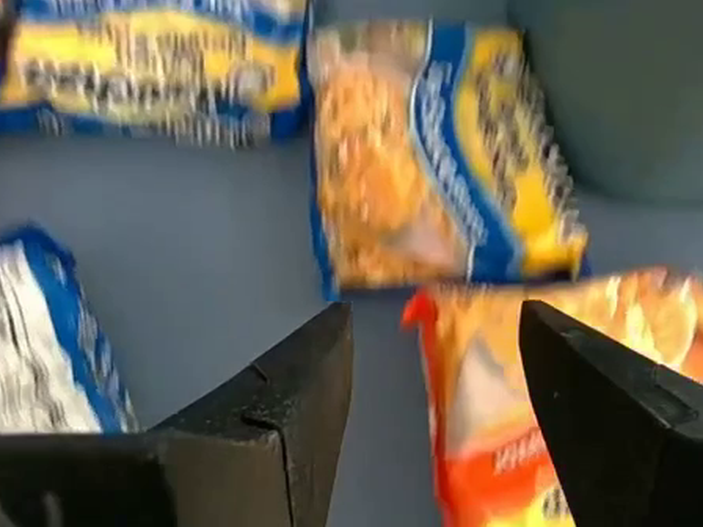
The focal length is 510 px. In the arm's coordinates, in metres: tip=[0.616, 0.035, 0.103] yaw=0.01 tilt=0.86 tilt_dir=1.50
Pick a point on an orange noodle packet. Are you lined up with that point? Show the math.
Orange noodle packet: at (491, 405)
Where the gripper would land if lowered vertically: (406, 406)
Offset right in the image ~ 0.023 m
Offset up in the image ~ -0.004 m
Image right, in the arm's axes = (cos(yaw), sin(yaw)) = (cos(0.01), sin(0.01)) = (1.000, 0.010)
Image up, in the arm's axes = (-sin(yaw), cos(yaw)) = (-0.010, 1.000)
Move = offset right * image right + offset up * image up = 0.023 * (1.000, 0.010) + (-0.004) * (-0.010, 1.000) = (0.023, -0.004) m
Goal = tip + move = (0.616, 0.035) + (0.023, -0.004) = (0.639, 0.031) m
Length of the move = sqrt(0.023**2 + (-0.004)**2) = 0.023 m
Lined up (within 0.02 m)? 0.023 >= 0.02, so no
